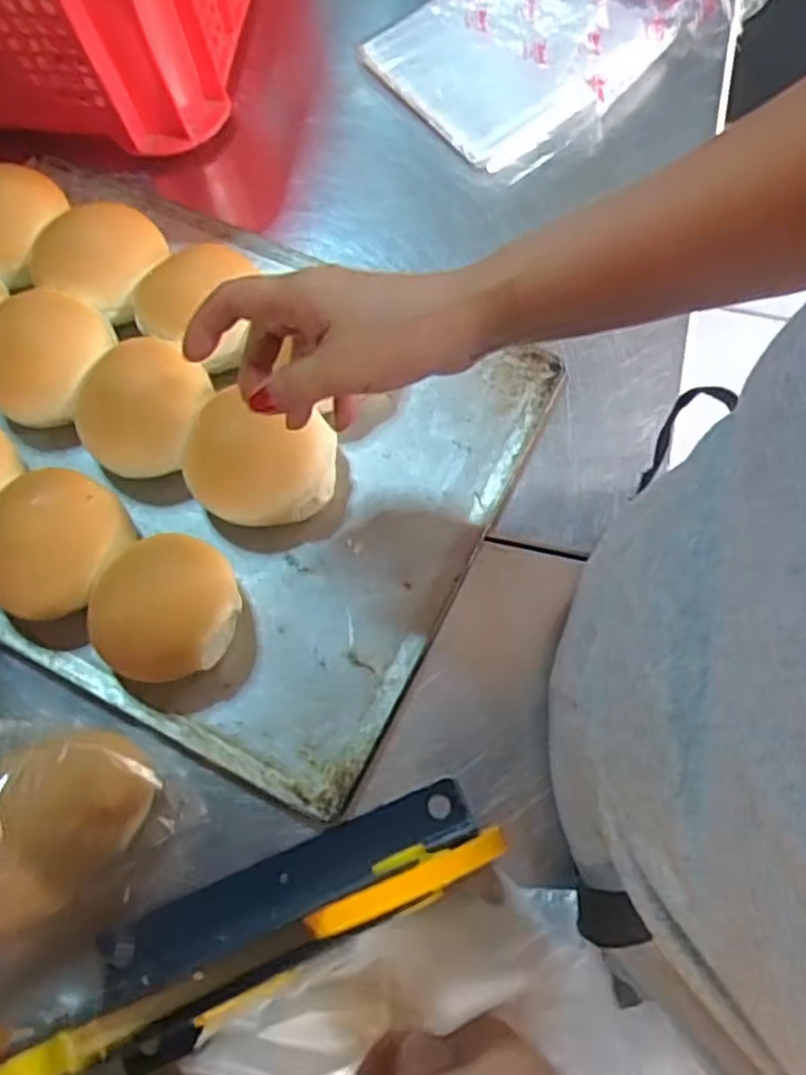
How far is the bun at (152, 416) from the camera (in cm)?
48.6
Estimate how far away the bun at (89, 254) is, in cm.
52.7
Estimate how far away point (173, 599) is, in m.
0.409
